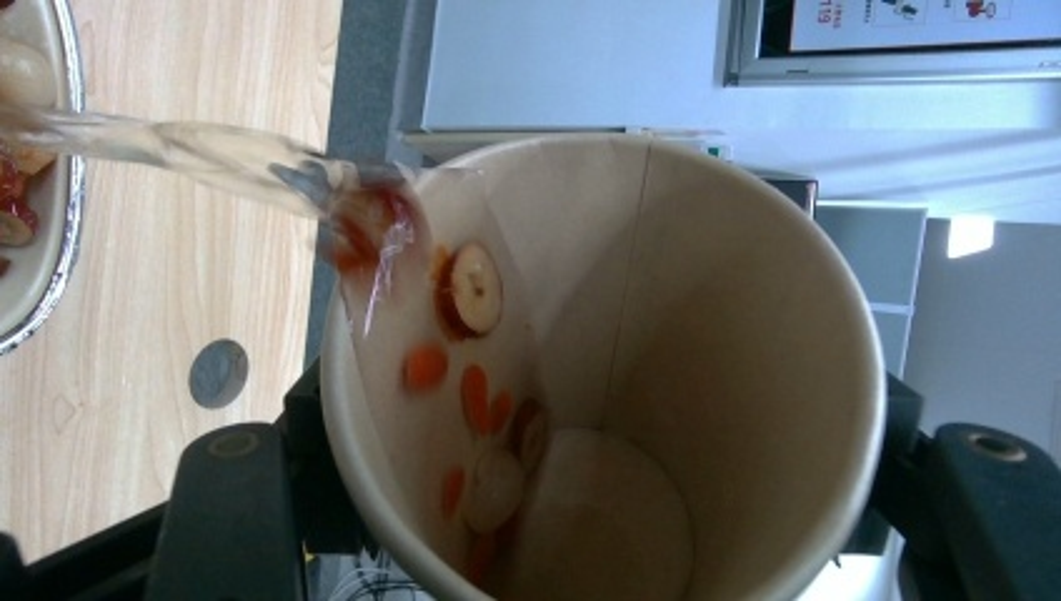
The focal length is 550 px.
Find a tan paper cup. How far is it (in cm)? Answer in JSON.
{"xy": [684, 336], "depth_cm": 11.7}
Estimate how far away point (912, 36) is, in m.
1.195
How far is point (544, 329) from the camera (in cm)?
12.9
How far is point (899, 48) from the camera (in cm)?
120.1
